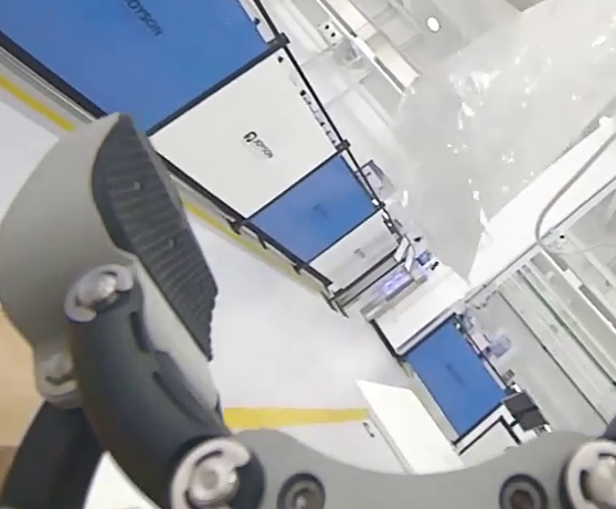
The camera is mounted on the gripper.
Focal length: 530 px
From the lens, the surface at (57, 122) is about 2624 millimetres away.
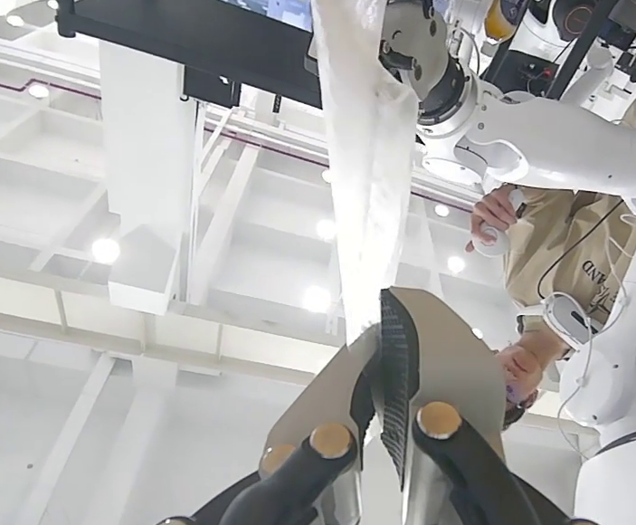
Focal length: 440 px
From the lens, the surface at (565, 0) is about 1403 millimetres away.
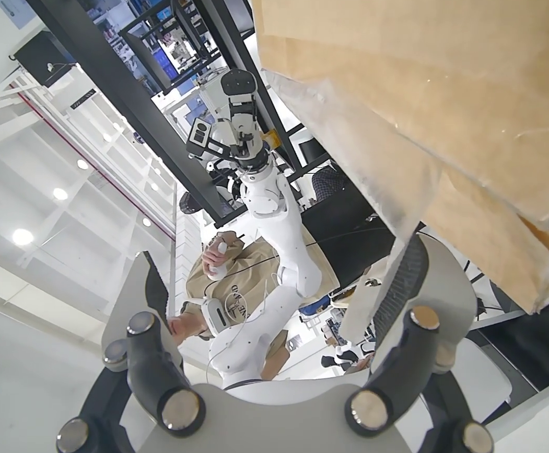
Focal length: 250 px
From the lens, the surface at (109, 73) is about 656 millimetres away.
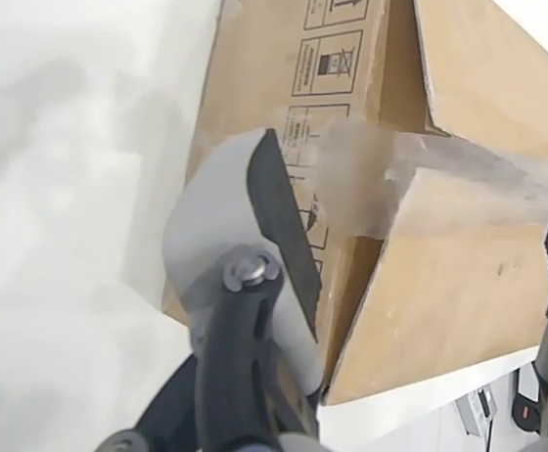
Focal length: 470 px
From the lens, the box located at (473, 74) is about 217 millimetres away.
